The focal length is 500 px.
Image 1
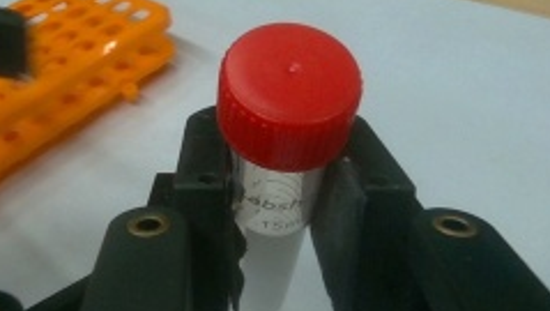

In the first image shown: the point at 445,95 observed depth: 322 millimeters.
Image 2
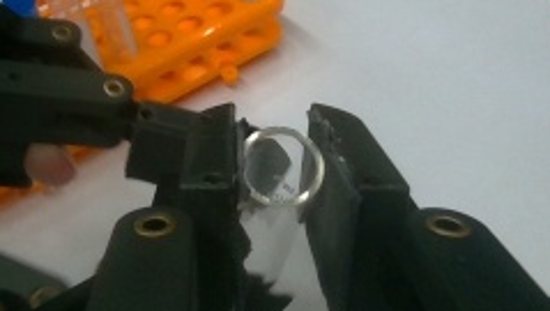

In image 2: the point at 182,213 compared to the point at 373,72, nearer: The point at 182,213.
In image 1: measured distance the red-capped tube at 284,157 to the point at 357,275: 22 millimeters.
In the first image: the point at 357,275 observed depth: 81 millimeters.
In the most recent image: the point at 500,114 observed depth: 310 millimeters.
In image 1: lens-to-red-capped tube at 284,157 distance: 80 millimeters.
